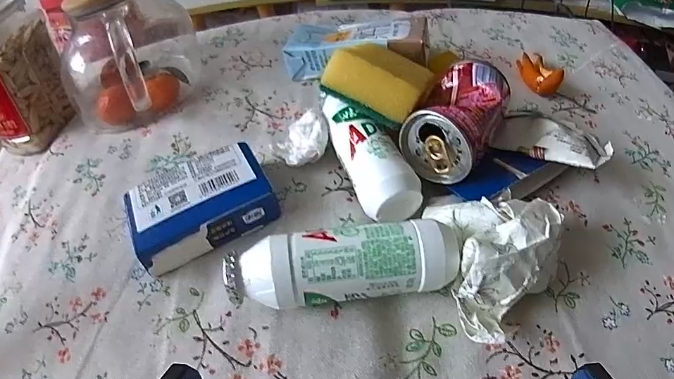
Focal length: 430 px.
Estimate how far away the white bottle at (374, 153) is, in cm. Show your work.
Real size ~ 3.4 cm
Opposite edges: (345, 168), (395, 143)
Size in pixels = sqrt((395 - 345)**2 + (168 - 143)**2) = 56 px
Depth = focal length * real size / size in pixels = 430 * 3.4 / 56 = 26.1 cm
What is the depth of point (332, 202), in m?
0.269
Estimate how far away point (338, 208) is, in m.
0.267
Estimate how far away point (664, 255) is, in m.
0.253
